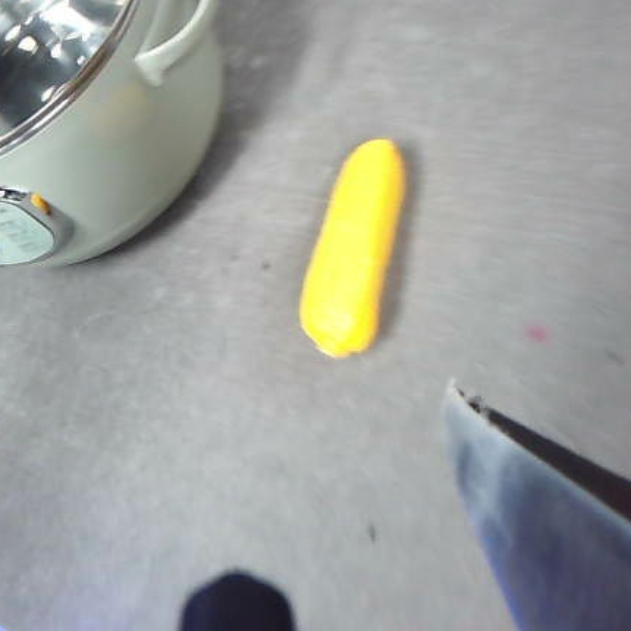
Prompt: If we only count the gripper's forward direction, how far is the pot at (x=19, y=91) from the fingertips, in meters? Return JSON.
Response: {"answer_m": 0.417}

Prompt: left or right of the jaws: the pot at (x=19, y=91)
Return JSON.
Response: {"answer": "left"}

